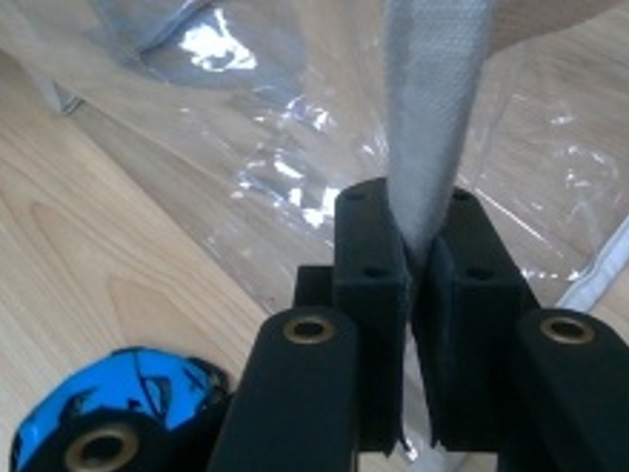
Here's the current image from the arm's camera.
3D dist the point at (284, 50) to the point at (35, 218) (m) ... 0.141
viewer distance to the point at (284, 50) (m) ... 0.309
the point at (573, 161) camera depth (m) ... 0.258
estimated 3D distance, the point at (607, 70) to the point at (564, 153) (m) ... 0.054
